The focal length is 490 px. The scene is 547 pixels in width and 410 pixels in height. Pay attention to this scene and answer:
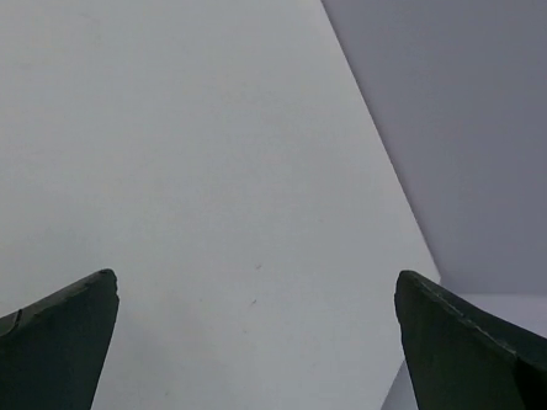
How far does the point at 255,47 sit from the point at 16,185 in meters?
0.284

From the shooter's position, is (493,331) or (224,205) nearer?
(493,331)

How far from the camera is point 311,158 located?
0.560 m

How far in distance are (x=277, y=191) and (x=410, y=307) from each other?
0.387 meters

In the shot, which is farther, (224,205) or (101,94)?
(224,205)

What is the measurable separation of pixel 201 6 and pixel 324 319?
0.356m

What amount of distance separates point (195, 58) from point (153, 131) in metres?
0.088

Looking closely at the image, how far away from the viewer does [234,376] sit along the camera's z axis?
452 millimetres

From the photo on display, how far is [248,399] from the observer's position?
0.462 metres

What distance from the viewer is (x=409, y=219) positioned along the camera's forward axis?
0.709m

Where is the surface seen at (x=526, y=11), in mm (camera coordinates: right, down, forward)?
(257, -196, 495)

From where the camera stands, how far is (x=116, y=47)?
0.396 metres

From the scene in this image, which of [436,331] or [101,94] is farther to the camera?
[101,94]

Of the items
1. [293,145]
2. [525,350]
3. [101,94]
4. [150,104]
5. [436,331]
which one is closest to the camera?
[525,350]

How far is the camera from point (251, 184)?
490mm

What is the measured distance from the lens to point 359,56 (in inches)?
24.55

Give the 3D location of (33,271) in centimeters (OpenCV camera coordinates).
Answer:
(-16.7, 4.6, 33.3)

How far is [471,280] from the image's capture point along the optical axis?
2.489 ft

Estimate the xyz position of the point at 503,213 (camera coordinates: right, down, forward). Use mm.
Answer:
(311, 12, 654)

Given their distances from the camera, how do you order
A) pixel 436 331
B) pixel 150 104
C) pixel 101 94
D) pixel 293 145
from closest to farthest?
pixel 436 331
pixel 101 94
pixel 150 104
pixel 293 145

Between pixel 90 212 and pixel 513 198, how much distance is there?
525 millimetres

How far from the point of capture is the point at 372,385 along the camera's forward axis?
0.612 m
